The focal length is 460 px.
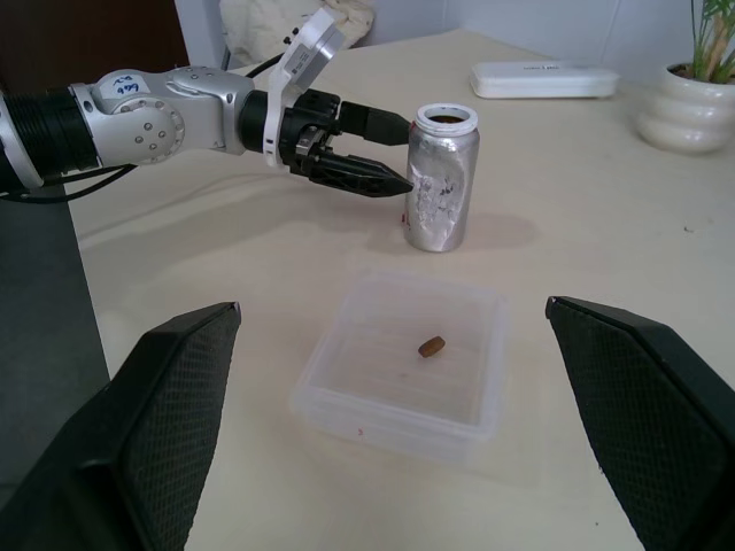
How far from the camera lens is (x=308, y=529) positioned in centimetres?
21.6

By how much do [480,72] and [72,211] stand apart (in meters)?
0.56

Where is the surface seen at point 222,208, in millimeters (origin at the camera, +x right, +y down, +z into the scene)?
(-129, -65, 437)

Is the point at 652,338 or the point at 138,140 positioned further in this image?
the point at 138,140

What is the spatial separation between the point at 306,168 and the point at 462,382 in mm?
189

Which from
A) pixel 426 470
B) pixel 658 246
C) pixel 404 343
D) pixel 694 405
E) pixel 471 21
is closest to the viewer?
pixel 694 405

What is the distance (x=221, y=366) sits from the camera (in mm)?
91

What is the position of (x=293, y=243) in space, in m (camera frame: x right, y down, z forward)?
(-0.054, -0.027, 0.393)

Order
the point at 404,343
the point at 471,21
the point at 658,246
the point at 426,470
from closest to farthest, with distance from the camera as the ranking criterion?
the point at 426,470
the point at 404,343
the point at 658,246
the point at 471,21

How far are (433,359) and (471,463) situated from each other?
0.07 m

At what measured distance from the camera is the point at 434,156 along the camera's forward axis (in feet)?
1.08

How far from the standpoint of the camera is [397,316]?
322mm

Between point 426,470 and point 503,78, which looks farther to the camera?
point 503,78

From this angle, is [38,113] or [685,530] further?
[38,113]

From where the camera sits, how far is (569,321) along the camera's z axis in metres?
0.10

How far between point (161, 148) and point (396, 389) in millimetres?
237

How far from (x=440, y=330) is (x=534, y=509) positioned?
0.402 feet

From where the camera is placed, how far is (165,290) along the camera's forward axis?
35.0cm

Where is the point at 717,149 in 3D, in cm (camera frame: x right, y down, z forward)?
(42.1, -14.7, 52.3)

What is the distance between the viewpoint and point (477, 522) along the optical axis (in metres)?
0.22

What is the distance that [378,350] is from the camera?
296mm

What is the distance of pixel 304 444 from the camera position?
0.25 metres

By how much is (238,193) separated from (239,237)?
75mm
